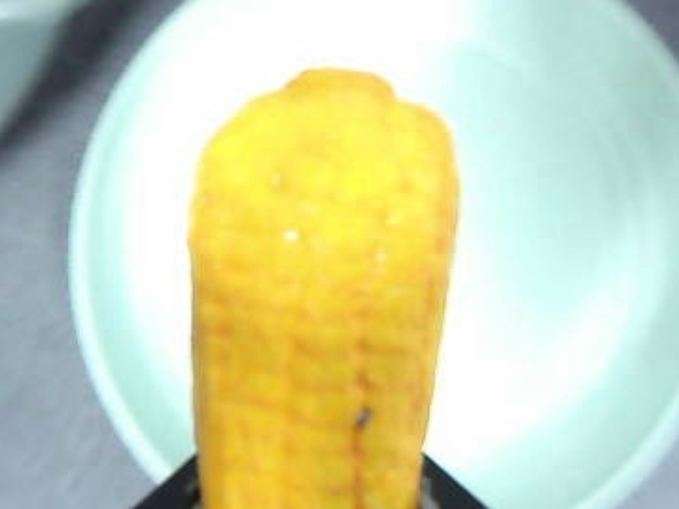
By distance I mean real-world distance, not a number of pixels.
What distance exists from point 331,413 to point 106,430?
0.214 m

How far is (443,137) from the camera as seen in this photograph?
10.3 centimetres

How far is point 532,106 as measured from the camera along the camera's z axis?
11.06 inches

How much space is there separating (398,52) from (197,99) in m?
0.065

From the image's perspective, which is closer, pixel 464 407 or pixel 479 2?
pixel 479 2

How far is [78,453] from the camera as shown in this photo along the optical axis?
289 mm

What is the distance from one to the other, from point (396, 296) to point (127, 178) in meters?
0.187

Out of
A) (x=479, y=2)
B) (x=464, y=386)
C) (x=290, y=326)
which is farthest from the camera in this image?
(x=464, y=386)

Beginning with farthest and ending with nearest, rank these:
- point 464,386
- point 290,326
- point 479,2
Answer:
point 464,386 > point 479,2 > point 290,326

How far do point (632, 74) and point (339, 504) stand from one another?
20.9cm

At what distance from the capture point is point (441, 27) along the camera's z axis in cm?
27.4

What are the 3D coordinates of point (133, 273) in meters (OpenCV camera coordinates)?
(-0.066, 0.006, 0.273)

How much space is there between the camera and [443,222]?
0.326ft

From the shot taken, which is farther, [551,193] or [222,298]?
[551,193]

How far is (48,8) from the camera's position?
0.162 meters

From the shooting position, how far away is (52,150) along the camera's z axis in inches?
11.05

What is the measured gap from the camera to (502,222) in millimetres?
285

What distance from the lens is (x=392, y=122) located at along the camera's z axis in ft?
0.326

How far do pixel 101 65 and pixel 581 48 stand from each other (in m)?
0.151

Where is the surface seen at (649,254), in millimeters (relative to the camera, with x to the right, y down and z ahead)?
(101, 0, 283)

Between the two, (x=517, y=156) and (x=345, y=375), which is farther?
(x=517, y=156)

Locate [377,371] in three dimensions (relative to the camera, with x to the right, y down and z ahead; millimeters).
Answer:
(4, 13, 96)

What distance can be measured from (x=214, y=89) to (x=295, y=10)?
0.114 ft
